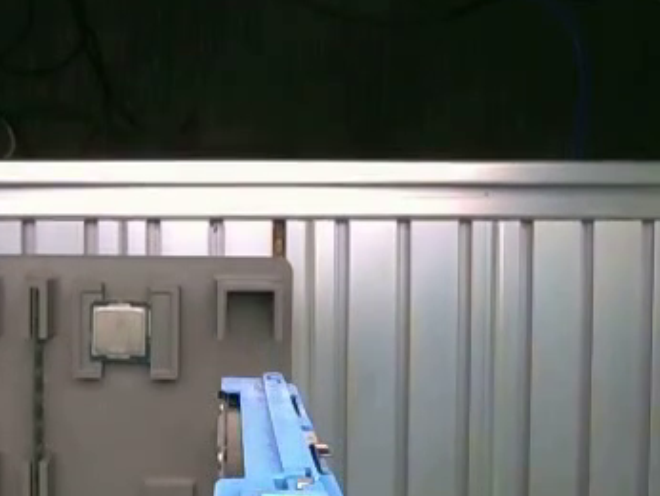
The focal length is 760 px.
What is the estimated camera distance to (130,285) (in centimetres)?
45.3

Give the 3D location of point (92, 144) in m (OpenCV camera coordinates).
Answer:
(-0.406, -0.178, 1.254)

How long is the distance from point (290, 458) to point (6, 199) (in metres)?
0.361

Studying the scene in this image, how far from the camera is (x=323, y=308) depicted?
482 millimetres

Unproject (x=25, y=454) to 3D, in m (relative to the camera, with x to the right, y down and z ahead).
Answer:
(-0.188, 0.128, 0.445)

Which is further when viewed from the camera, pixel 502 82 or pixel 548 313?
pixel 502 82

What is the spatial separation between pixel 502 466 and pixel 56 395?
28.8cm

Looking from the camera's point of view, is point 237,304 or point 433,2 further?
point 433,2

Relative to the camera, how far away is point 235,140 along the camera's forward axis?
50.62 inches

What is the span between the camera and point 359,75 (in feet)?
4.308

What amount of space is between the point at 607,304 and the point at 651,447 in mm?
98

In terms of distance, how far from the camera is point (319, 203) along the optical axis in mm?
481

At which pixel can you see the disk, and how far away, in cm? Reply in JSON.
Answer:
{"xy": [266, 454], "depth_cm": 16.5}

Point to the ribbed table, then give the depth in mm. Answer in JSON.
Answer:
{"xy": [580, 371], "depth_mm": 505}

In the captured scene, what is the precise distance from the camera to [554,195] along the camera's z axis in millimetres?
500

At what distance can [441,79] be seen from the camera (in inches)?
52.48

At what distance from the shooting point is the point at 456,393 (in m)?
0.494

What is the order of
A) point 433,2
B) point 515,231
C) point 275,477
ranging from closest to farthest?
point 275,477 < point 515,231 < point 433,2

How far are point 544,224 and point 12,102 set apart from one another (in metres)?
1.025
